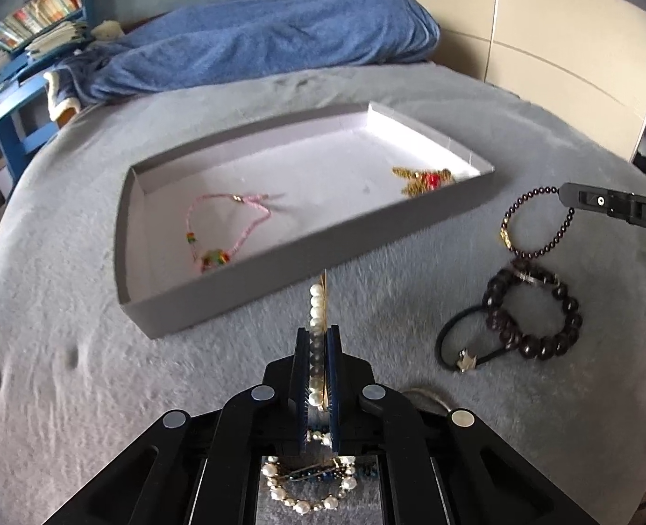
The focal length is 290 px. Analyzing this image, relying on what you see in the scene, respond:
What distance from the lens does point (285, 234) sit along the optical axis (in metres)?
0.20

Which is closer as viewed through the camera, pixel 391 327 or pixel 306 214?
pixel 391 327

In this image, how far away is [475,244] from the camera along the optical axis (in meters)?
0.20

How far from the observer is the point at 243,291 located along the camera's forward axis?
0.504 ft

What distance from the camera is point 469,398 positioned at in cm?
12.2

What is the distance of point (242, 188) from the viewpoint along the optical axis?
0.25 meters

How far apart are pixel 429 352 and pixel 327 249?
0.08 metres

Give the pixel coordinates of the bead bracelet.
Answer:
[537, 224]

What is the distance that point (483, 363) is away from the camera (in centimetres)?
13.5

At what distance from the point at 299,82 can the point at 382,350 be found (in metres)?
0.60

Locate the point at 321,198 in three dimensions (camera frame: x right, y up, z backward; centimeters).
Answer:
(-0.1, 5.3, -23.3)

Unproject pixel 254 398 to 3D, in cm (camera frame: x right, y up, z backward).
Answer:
(-1.9, -3.9, -7.4)

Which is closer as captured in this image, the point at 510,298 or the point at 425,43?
the point at 510,298

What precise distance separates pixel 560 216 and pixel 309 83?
1.808 feet

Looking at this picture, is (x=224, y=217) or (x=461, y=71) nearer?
(x=224, y=217)

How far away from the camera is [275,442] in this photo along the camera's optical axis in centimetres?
6.4

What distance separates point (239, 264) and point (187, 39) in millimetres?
979

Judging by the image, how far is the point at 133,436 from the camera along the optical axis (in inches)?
4.16

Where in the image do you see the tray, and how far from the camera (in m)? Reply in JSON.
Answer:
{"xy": [301, 269], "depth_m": 0.166}
